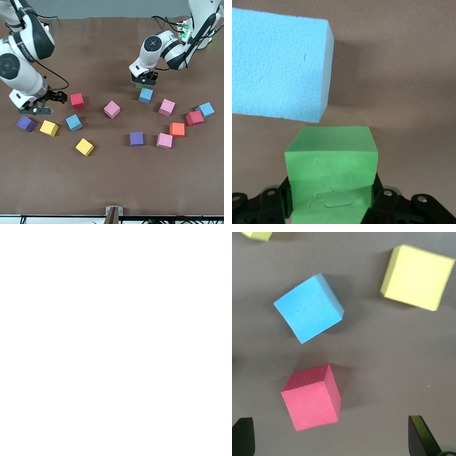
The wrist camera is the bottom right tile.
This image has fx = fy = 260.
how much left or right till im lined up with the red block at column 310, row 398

left 3.7cm

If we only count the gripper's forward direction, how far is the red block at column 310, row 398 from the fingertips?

16.8cm

